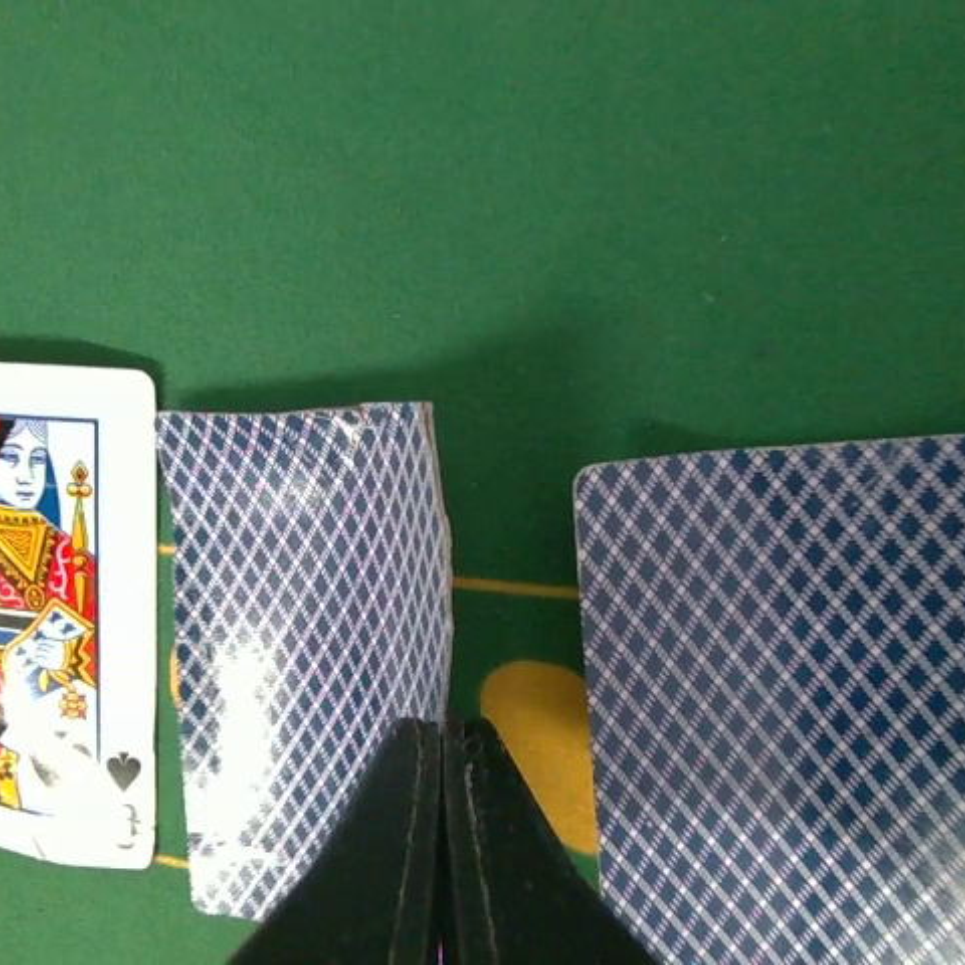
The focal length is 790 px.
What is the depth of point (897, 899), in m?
0.10
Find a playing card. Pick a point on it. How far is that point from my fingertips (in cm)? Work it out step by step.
Where the fingertips would meet: at (441, 765), depth ≈ 9.5 cm
Playing card: at (15, 467), depth ≈ 12.6 cm
Ahead = object depth - fingertip depth = 12.6 - 9.5 = 3.1 cm
Right of the fingertips ≈ -6.8 cm
Down from the fingertips ≈ -3.7 cm
Straight-line distance = √(ahead² + right² + down²) = √(3.1² + (-6.8)² + (-3.7)²) = 8.3 cm
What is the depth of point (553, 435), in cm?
10.7
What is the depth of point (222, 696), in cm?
11.9
